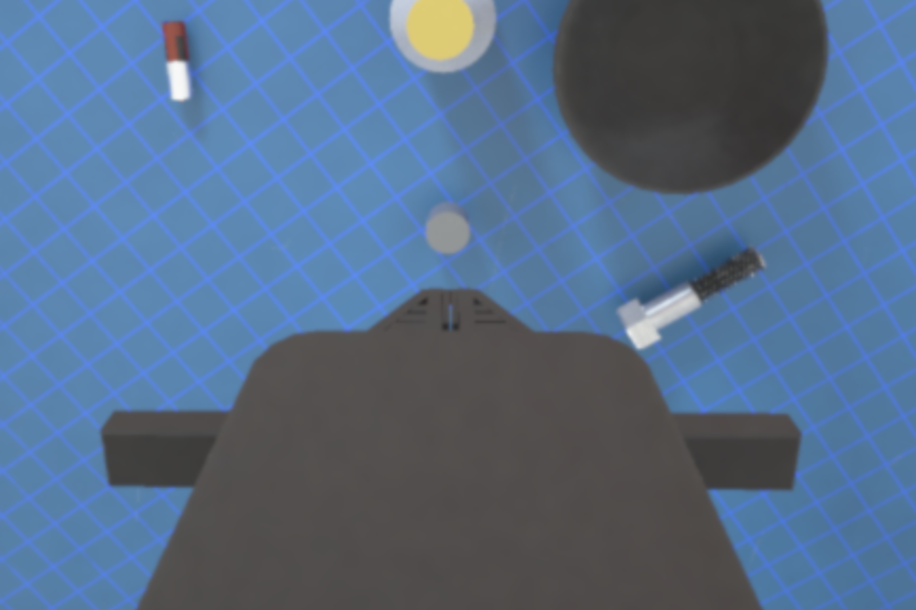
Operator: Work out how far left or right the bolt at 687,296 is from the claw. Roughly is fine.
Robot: 6 inches to the right, approximately.
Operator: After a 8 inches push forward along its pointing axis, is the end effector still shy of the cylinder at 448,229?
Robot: Yes
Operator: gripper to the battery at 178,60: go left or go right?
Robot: My answer: left.
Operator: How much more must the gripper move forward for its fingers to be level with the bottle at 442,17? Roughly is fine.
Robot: 8 inches more.
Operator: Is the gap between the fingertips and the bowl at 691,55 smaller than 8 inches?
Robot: No
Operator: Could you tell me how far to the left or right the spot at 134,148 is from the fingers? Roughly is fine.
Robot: Approximately 9 inches to the left.
